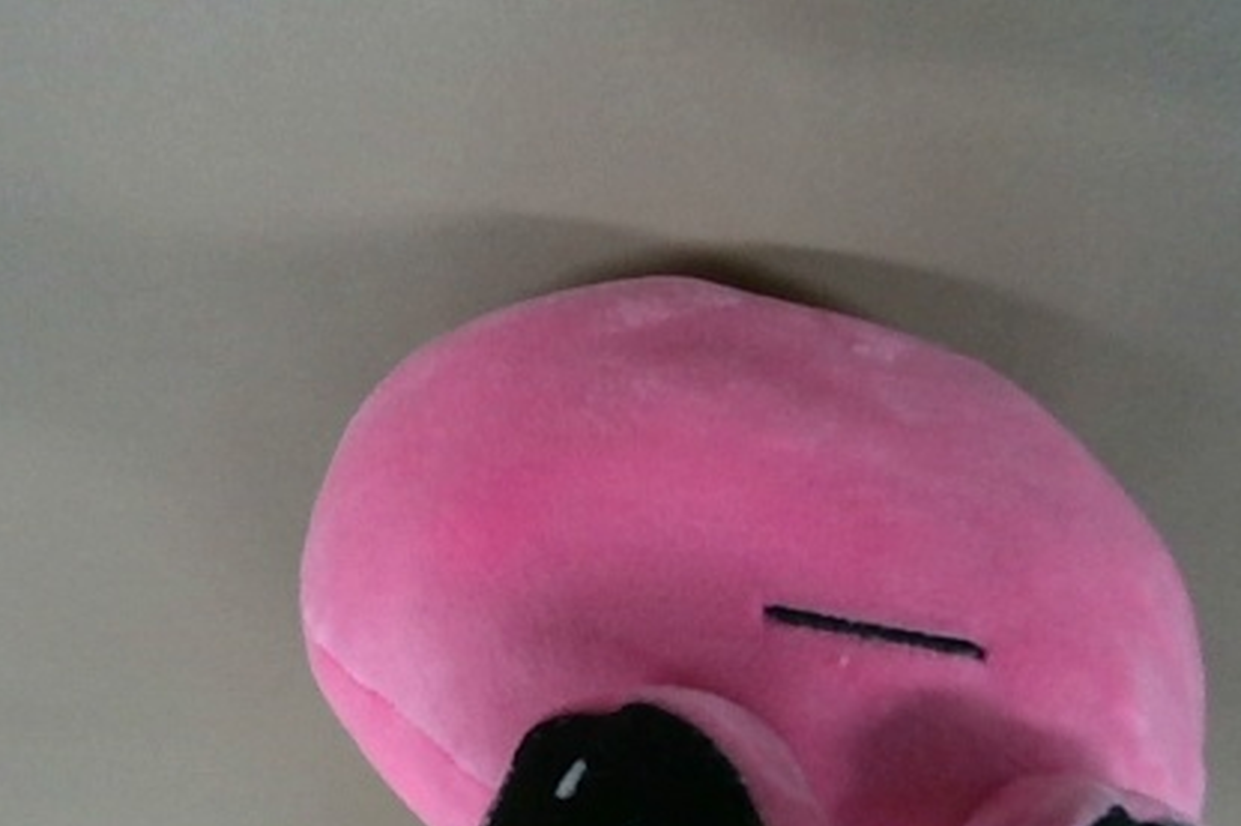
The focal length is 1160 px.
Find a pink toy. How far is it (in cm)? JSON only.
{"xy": [716, 588], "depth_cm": 17.4}
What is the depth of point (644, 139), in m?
0.268
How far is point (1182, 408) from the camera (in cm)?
29.4
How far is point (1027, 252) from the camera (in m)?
0.277
